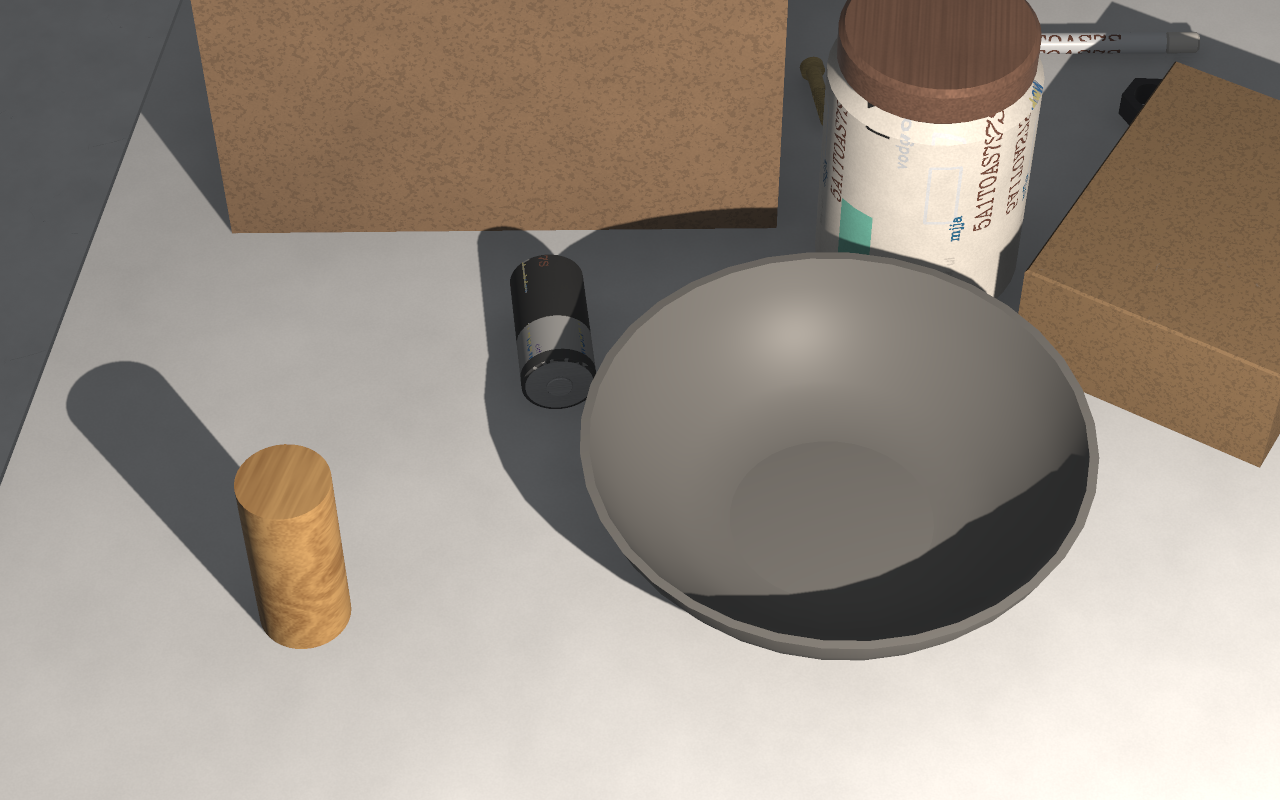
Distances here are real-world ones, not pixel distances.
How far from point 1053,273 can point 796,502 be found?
116mm

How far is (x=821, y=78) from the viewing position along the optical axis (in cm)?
98.1

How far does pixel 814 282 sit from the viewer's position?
86.8 cm

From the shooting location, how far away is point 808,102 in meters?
0.982

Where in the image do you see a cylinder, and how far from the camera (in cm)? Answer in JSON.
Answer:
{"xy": [293, 545], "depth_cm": 77.5}

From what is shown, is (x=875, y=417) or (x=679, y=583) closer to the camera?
(x=679, y=583)

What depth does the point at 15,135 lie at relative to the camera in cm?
230.5

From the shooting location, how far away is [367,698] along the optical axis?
0.802m

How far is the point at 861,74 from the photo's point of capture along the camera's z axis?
32.76 inches

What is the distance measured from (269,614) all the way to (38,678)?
76 millimetres

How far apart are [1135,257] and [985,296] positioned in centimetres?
5.5

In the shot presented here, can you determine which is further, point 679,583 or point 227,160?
point 227,160

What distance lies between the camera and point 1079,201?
0.880m

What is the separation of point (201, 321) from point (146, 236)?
0.049 m

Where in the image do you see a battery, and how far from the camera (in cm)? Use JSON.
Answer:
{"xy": [552, 331], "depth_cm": 86.9}

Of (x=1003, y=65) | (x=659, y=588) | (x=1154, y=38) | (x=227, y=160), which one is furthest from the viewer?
(x=1154, y=38)

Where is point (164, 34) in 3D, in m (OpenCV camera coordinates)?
(-0.446, -0.343, 2.394)

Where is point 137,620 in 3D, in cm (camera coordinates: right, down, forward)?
(-16.2, 7.1, 82.3)

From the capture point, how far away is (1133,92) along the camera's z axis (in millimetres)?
970
